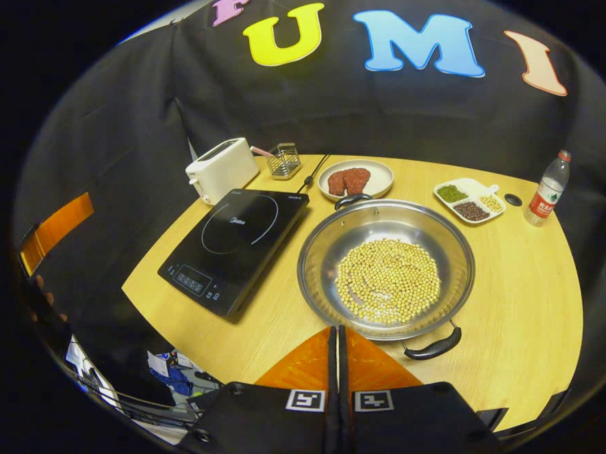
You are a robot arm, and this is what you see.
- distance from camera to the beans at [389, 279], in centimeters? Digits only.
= 33
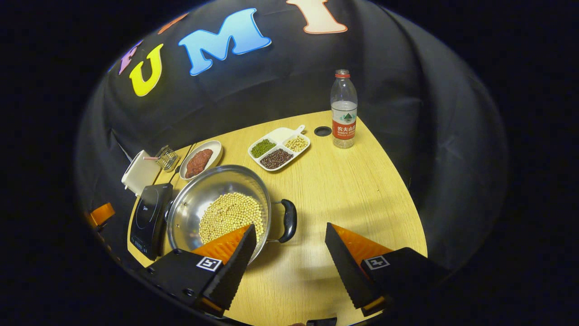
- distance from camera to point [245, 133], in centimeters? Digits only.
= 56
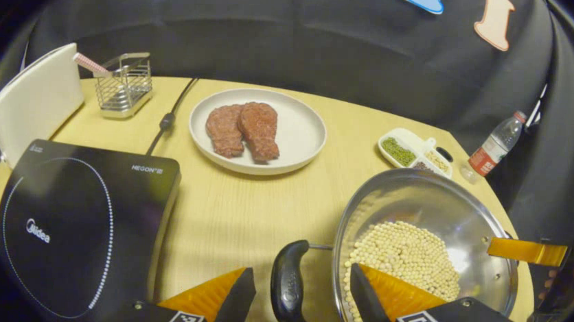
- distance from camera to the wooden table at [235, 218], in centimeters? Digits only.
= 24
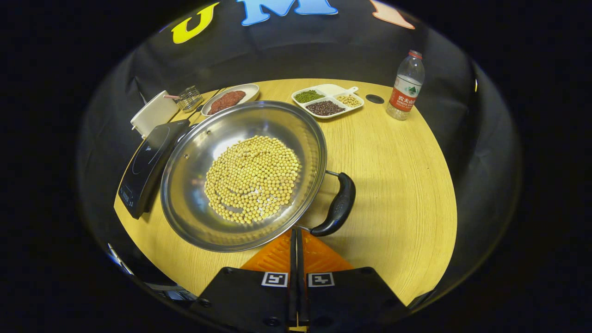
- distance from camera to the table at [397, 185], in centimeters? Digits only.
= 20
